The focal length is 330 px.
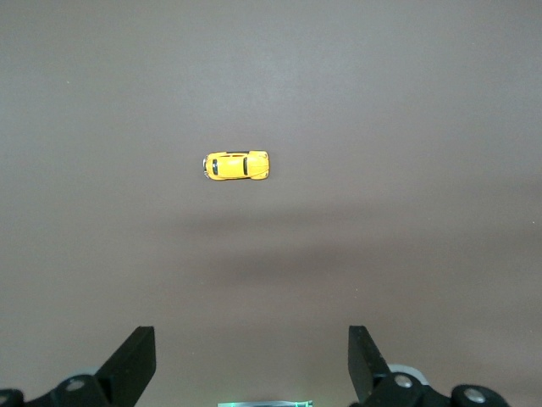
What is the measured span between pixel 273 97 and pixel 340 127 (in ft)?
0.401

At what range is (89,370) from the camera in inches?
25.91

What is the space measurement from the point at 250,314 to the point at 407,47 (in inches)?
21.25

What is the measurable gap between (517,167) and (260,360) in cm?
59.2

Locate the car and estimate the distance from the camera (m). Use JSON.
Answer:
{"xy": [235, 165], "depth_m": 0.536}

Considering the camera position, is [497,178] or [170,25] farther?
[497,178]

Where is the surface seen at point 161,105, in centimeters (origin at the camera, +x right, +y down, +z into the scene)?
(-18.7, -16.9, 54.5)

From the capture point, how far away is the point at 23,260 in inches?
23.85

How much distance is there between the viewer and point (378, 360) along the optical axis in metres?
0.116

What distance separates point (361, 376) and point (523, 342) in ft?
2.333

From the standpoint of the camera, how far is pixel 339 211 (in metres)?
0.584

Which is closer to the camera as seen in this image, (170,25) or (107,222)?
(170,25)

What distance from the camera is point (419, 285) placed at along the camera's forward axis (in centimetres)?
61.4

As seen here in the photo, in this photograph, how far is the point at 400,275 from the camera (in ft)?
2.004

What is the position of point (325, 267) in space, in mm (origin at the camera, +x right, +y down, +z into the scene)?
(96, 111, 608)

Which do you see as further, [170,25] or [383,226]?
[383,226]

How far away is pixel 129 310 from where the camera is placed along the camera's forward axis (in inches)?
24.75

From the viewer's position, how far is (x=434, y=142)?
0.556 meters
